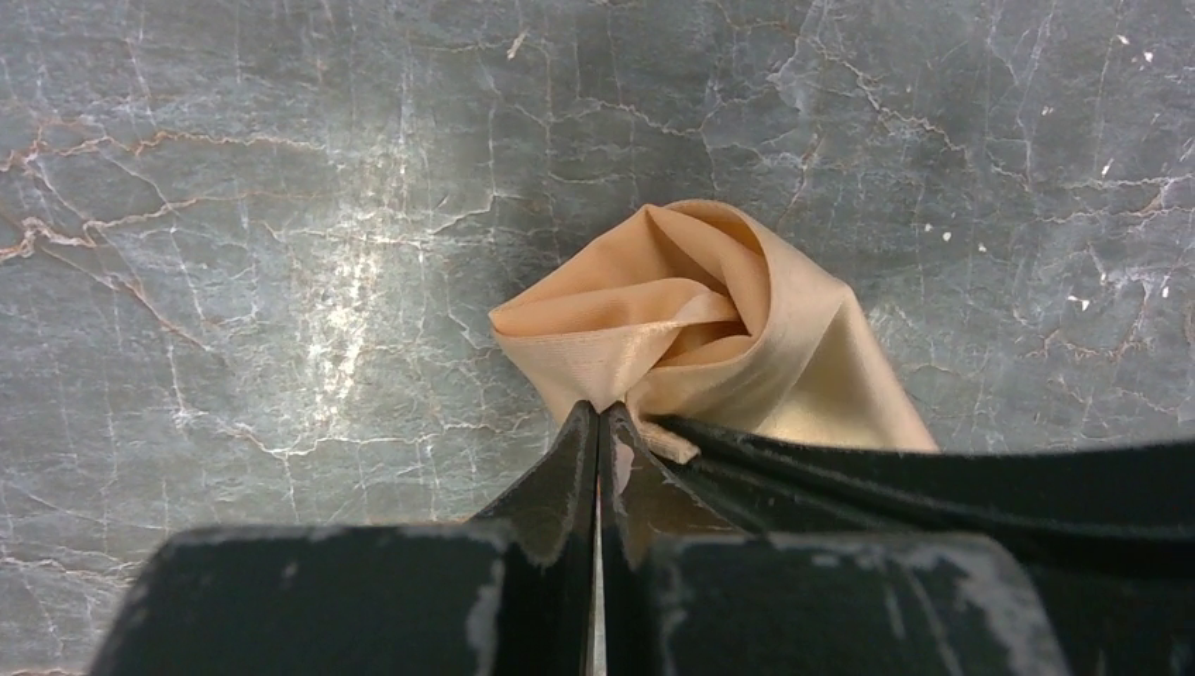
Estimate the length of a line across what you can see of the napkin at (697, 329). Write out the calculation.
Physical span ≈ 9.6 cm
Opposite edges: (496, 338), (866, 323)
Span in pixels = √((866 - 496)² + (338 - 323)²) = 370 px
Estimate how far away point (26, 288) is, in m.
0.144
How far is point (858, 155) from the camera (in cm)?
17.1
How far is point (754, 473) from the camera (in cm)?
13.1
